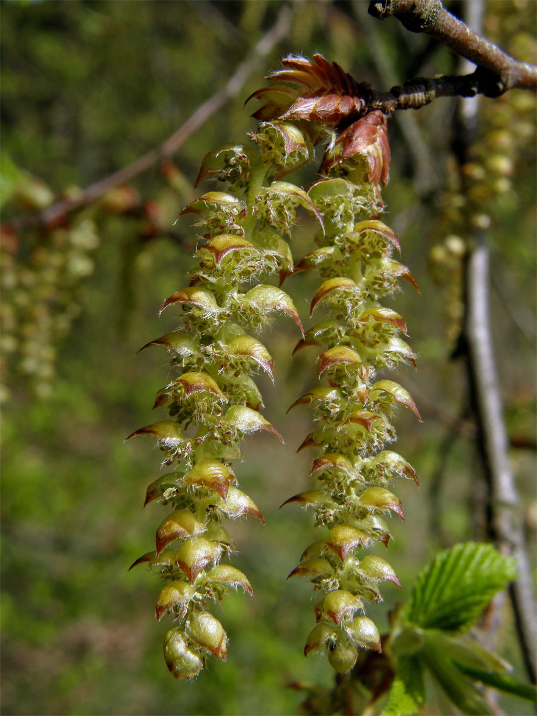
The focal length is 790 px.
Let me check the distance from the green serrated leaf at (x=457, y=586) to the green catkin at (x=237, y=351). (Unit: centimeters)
4.0 cm
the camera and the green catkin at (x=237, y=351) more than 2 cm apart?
yes
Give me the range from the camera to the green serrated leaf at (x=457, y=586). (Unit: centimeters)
8.1 cm
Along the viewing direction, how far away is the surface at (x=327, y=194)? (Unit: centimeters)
6.2 cm
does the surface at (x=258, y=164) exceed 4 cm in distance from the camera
yes
